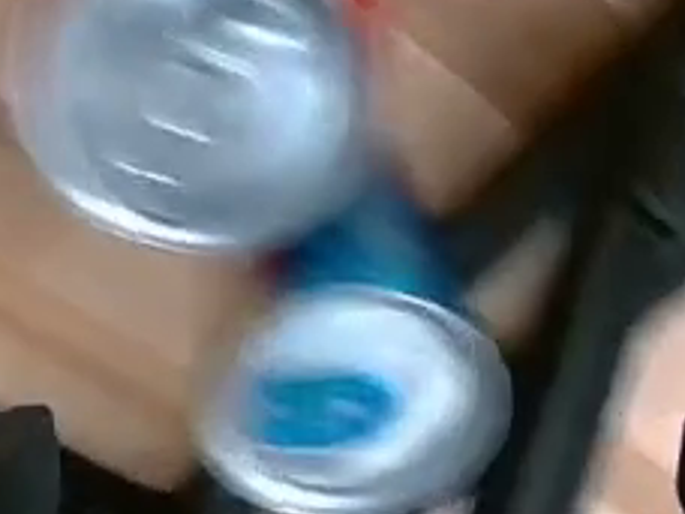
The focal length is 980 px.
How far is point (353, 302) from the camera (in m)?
0.160
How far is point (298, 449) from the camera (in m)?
0.174
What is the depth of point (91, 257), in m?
0.304
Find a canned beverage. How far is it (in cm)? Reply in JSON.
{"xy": [193, 49], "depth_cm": 14.5}
